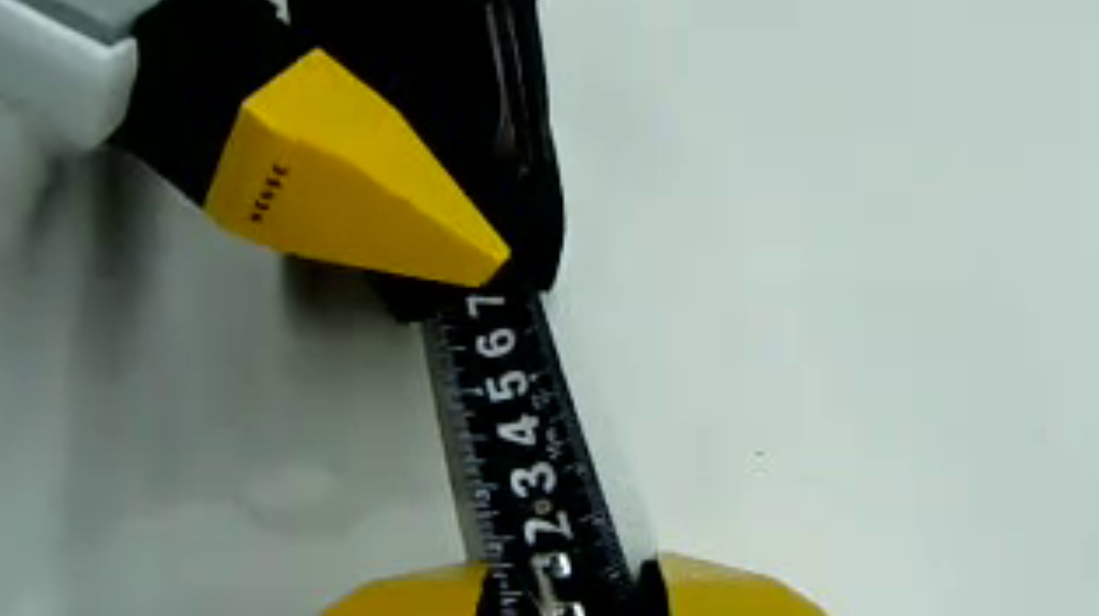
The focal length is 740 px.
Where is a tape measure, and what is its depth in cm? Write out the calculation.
Pixel: (526, 484)
Edges: (457, 496), (590, 452)
Apparent size = sqrt((590 - 457)**2 + (496 - 452)**2) = 140 px
Physical size ~ 2.4 cm
Distance from the camera = focal length * physical size / apparent size = 740 * 2.4 / 140 = 12.7 cm
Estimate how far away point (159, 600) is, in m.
0.123
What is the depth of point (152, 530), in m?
0.133
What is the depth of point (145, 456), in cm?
14.3
